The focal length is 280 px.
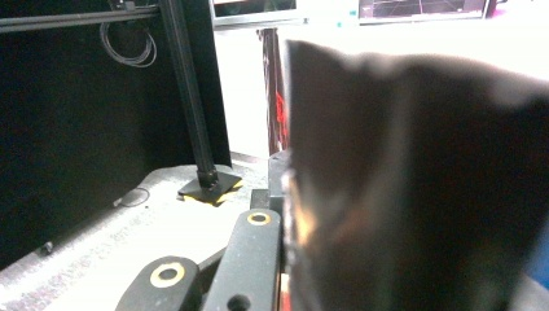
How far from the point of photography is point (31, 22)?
99.1 centimetres

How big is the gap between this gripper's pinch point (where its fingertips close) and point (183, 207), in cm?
62.6

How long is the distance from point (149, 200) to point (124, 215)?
0.17 meters

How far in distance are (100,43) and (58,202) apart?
2.565 feet

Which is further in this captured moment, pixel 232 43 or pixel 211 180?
pixel 211 180

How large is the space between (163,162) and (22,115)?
2.587ft

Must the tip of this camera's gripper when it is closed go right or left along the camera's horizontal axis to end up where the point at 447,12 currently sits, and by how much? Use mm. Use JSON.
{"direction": "right", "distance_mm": 853}

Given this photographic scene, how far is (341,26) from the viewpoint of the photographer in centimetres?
134.8

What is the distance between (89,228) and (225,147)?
2.894ft

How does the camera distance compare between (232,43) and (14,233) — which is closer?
(14,233)

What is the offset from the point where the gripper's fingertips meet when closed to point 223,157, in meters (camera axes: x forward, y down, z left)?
(1.643, 0.006, 0.320)

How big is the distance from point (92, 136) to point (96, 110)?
131 millimetres

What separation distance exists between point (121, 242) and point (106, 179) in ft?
1.16

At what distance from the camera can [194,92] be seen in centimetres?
153.7

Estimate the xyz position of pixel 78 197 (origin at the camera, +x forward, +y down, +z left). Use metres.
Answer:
(1.419, 0.214, 0.991)

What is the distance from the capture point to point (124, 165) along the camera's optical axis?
159.5cm

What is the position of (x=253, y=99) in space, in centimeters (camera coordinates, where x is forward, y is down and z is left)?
(172.7, -34.5, 12.4)

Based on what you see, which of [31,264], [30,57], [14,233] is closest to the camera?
[30,57]

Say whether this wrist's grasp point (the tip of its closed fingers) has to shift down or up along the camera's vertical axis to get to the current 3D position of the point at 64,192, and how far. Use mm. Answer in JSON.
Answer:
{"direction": "down", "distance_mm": 172}

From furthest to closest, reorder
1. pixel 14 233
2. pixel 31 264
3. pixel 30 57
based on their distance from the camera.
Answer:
pixel 31 264, pixel 14 233, pixel 30 57

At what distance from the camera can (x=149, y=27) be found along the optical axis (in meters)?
1.44

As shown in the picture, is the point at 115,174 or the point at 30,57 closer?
the point at 30,57

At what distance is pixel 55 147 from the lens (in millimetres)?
1253

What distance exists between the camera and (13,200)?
3.865 ft

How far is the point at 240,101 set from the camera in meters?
1.79

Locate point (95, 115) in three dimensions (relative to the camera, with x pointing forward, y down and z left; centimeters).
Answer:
(136.1, -19.2, 86.8)

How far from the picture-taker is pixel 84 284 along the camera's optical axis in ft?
1.67
